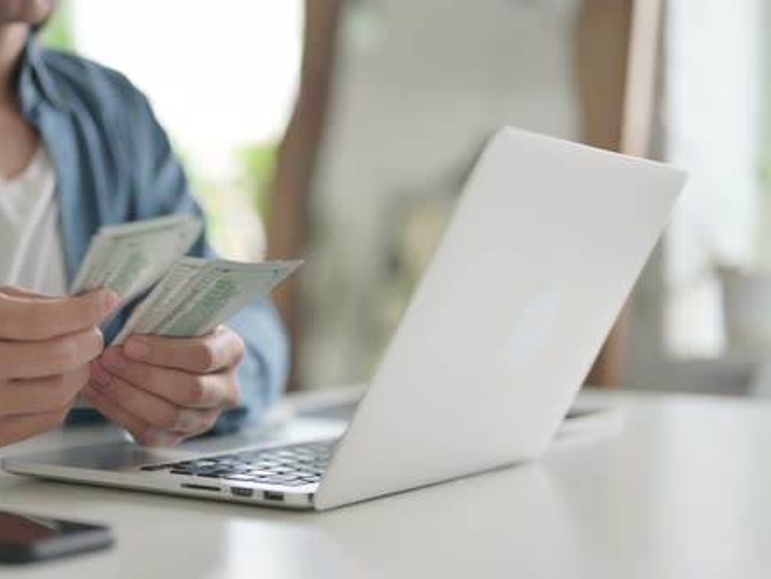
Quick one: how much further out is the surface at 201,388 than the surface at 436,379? By about 7.2 in.
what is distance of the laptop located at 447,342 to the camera Estimated at 39.8 in.
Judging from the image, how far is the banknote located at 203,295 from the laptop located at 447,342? About 6.4 in apart.
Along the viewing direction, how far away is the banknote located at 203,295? It's about 43.7 in away.
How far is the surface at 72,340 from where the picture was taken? It's about 40.6 in away.
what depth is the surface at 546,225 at Looks like 40.7 in.
